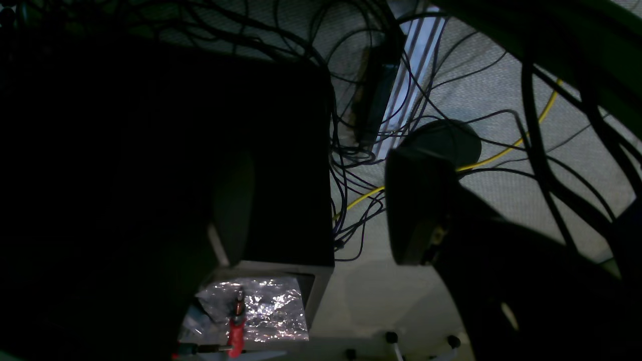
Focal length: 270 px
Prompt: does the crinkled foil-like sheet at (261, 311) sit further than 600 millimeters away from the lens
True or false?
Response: false

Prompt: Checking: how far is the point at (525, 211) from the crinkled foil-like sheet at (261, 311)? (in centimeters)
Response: ~101.6 centimeters

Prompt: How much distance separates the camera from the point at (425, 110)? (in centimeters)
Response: ~68.5 centimeters

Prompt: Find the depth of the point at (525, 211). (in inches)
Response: ~37.4 inches

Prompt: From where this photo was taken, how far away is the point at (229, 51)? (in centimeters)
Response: ~57.1 centimeters

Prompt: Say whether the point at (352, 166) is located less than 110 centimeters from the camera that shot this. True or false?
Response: true

